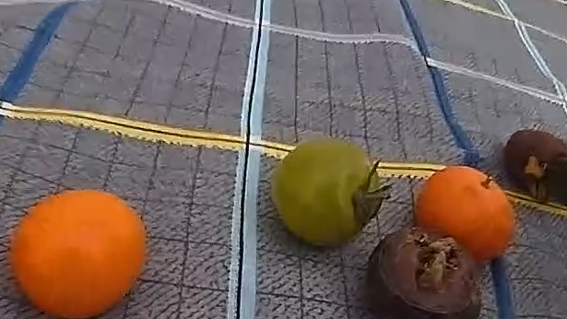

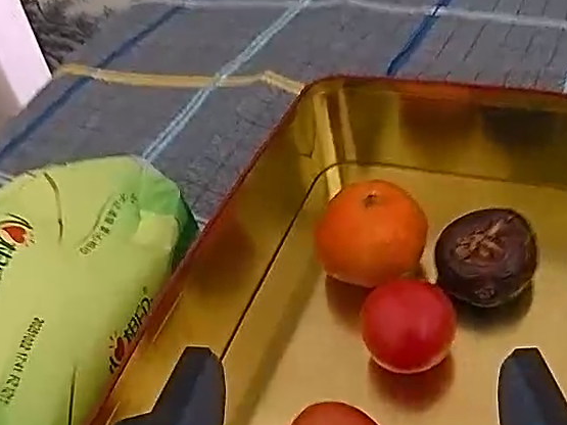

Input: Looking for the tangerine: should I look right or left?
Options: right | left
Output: right
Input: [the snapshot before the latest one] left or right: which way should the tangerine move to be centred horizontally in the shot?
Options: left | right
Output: right
